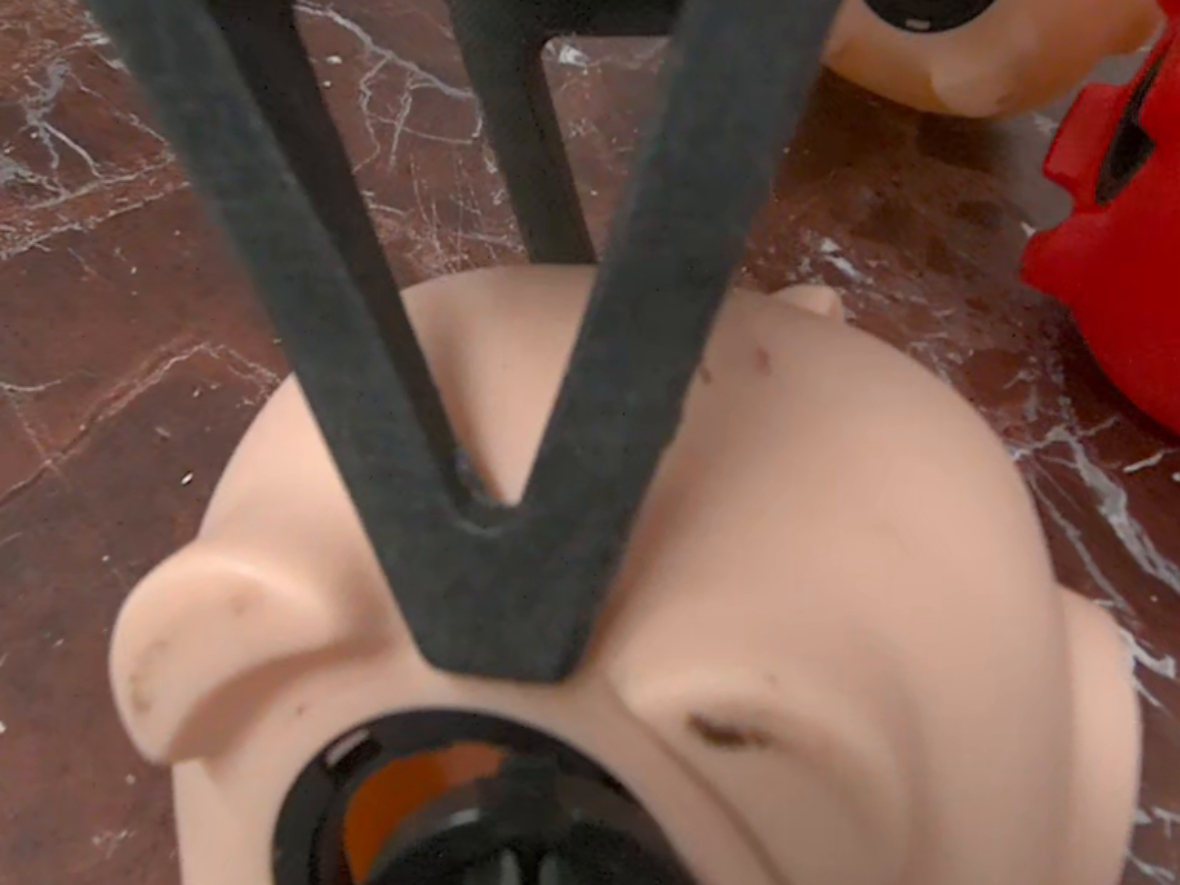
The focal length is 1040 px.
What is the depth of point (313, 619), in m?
0.096
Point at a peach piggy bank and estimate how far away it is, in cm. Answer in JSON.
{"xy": [850, 693], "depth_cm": 8.8}
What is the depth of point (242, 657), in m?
0.098
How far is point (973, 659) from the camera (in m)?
0.099
